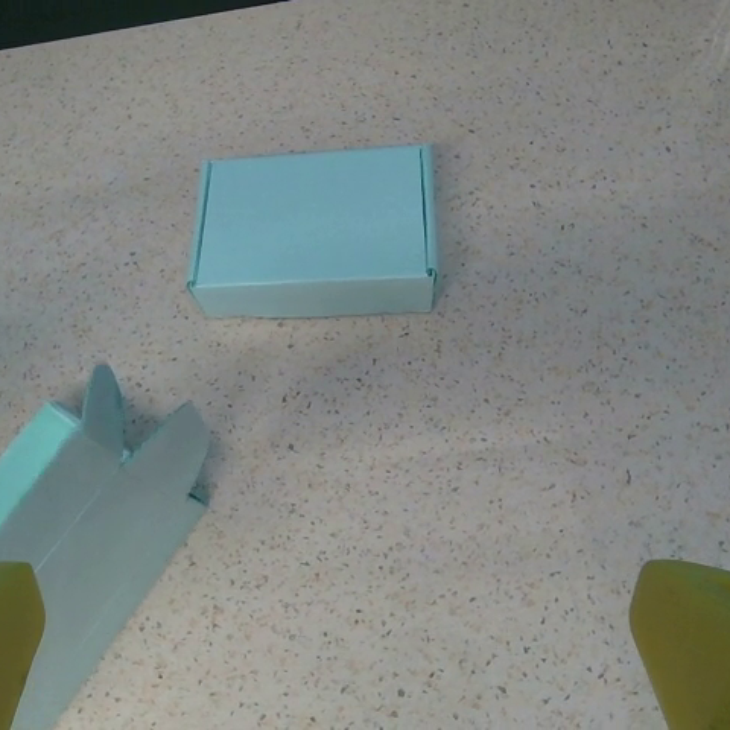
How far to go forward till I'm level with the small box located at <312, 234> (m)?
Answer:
0.300
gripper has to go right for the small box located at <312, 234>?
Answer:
no
